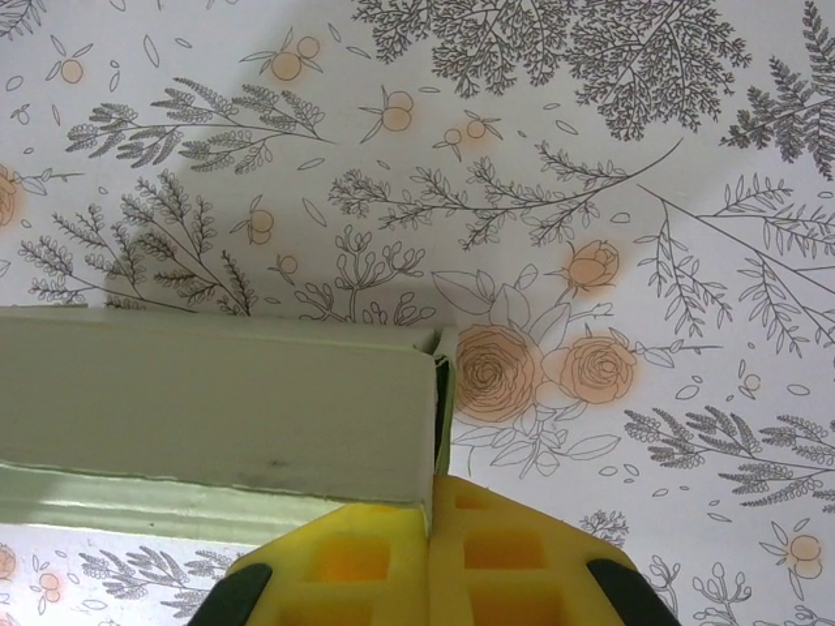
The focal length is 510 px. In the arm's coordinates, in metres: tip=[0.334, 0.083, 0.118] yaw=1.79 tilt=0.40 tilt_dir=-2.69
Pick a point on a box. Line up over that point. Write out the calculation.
Box: pixel (170, 424)
Spot straight below the gripper: (451, 390)
Gap right in the picture ≈ -0.043 m
Gap up in the picture ≈ 0.018 m, ignoring height (the point only appears below the landing spot because of the viewpoint)
Picture right, in the arm's axes = (cos(yaw), sin(yaw)) = (cos(1.79), sin(1.79)) = (-0.217, 0.976)
Picture up, in the arm's axes = (-sin(yaw), cos(yaw)) = (-0.976, -0.217)
Move = gap right * picture right + gap up * picture up = -0.043 * (-0.217, 0.976) + 0.018 * (-0.976, -0.217) = (-0.008, -0.046) m
Goal = tip + move = (0.334, 0.083) + (-0.008, -0.046) = (0.326, 0.037) m
Length of the move = sqrt((-0.008)^2 + (-0.046)^2) = 0.047 m
Lined up before the move (within 0.02 m)? 0.047 >= 0.02, so no
